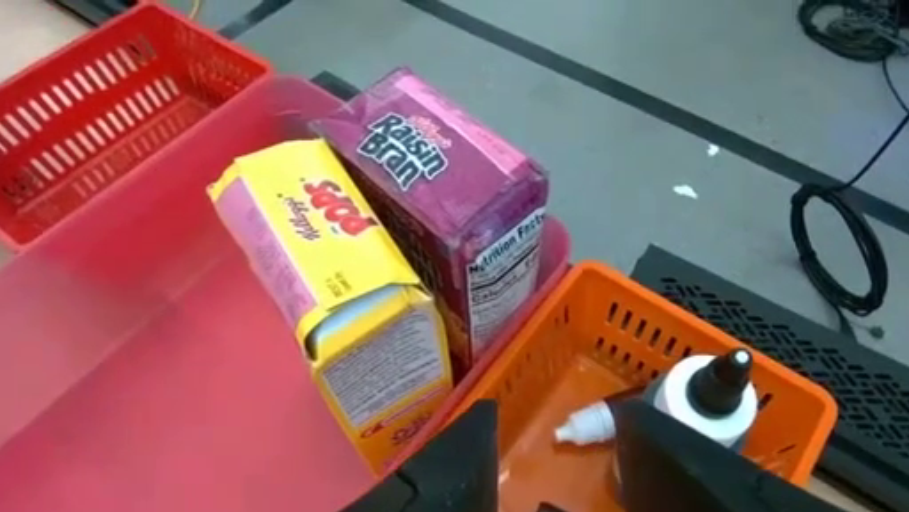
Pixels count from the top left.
[request] If you faced the camera, which of your ears, right or left, would be farther from the small white-capped bottle @ x=707, y=395?
[reply] right
[request] Turning the photo upside down by flipping it top to bottom, on which side would the small white-capped bottle @ x=707, y=395 appear, right or left?
[reply] right
